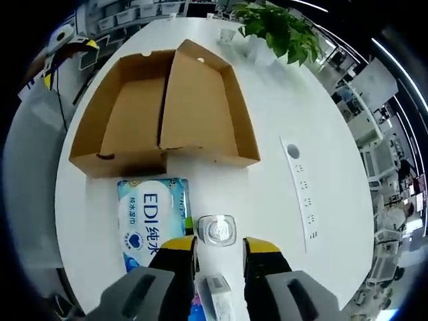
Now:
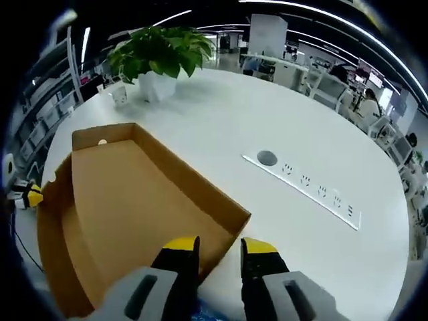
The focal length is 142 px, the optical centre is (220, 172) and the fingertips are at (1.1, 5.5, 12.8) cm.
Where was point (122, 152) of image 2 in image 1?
[210, 77]
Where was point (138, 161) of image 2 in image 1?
[219, 88]
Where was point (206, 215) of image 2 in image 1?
[235, 144]
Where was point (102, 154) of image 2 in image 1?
[197, 67]
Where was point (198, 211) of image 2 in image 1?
[234, 140]
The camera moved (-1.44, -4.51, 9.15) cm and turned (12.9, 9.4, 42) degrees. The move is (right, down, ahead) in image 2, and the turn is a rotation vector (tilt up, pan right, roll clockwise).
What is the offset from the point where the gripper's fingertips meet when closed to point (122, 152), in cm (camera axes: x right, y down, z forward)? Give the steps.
Match in image 1: (210, 77)
Lens distortion: too large to triangulate
Depth by eye ~ 22.5 cm
Right of the camera ~ -18.9 cm
Down from the camera ~ -3.8 cm
Offset = (right, down, depth) - fingertips = (-18.9, -3.8, 22.5) - (1.1, 5.5, 12.8) = (-20.0, -9.3, 9.7) cm
If I closed now, would that point be between the fingertips? no
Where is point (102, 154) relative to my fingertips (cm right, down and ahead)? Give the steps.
Match in image 1: (197, 67)
Lens distortion: too large to triangulate
Depth by eye ~ 19.8 cm
Right of the camera ~ -22.4 cm
Down from the camera ~ -3.4 cm
Offset = (right, down, depth) - fingertips = (-22.4, -3.4, 19.8) - (1.1, 5.5, 12.8) = (-23.5, -8.9, 7.0) cm
If I closed now, would that point be between the fingertips? no
